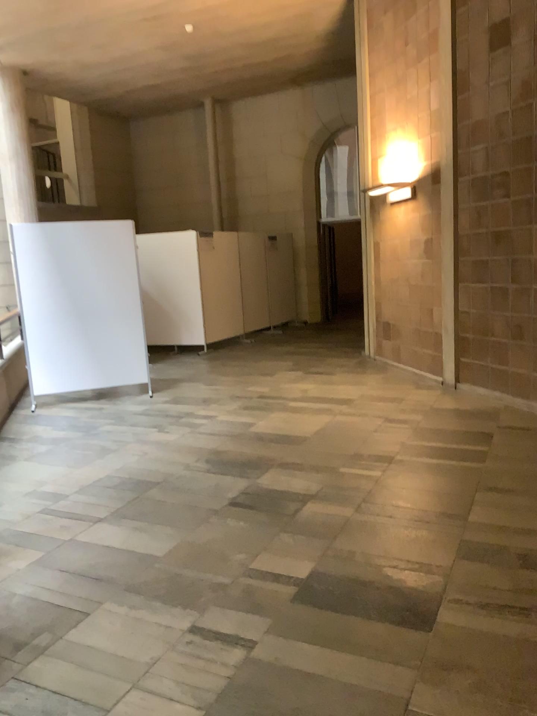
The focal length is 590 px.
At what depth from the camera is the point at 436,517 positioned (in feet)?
10.6

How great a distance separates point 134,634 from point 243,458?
6.75ft

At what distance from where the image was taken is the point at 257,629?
7.75 feet

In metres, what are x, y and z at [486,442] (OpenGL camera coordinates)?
(1.59, -0.63, -4.36)

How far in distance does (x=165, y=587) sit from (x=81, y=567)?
501 millimetres

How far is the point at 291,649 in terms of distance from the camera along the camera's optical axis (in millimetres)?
2236

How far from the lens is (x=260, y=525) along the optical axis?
3266 millimetres

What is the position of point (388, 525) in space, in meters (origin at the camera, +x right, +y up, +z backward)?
(0.64, -0.91, -3.18)

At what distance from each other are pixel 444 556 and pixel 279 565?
787 millimetres

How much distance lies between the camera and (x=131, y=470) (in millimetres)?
4227

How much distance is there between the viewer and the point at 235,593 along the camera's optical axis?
2.63m

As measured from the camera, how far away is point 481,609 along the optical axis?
241cm

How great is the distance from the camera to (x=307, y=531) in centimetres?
317

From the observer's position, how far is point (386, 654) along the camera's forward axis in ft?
7.15

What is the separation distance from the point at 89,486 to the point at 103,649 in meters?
1.77

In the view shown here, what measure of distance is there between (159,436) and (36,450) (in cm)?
97

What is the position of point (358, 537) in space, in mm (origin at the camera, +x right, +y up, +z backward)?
(457, -937, -3076)
